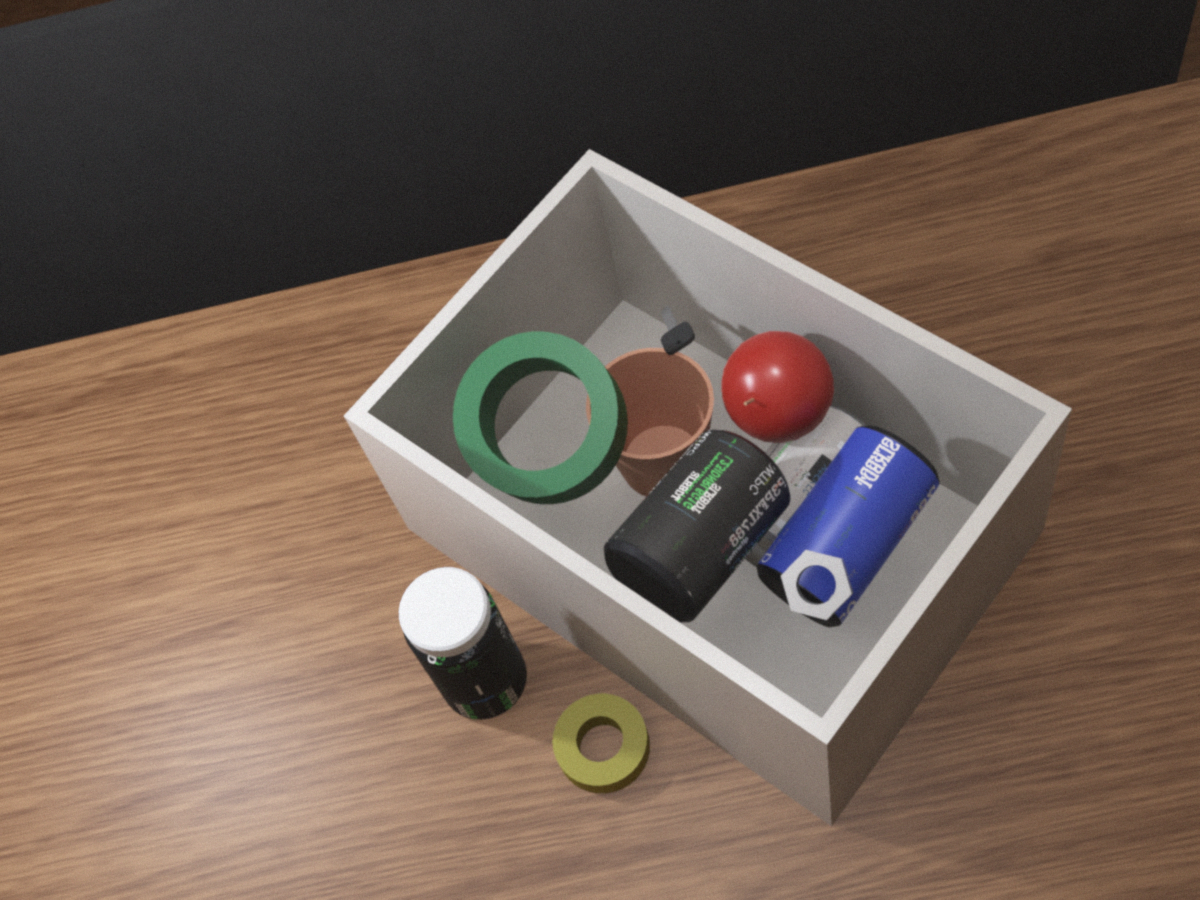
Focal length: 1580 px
How far from the camera would you say the can near (853, 517) is? In cm, please. Answer: About 100.0 cm.
depth from camera for the nut near (795, 591)
In cm, please. Answer: About 97.1 cm.
Range to the spot at pixel (270, 876)? In cm, please. Answer: About 106.6 cm.
I'm checking: the spot at pixel (580, 197) further than 260 cm from the camera? Answer: No.
The nut near (795, 591) is how far from the spot at pixel (270, 876)? In cm, please. Answer: About 40.9 cm.
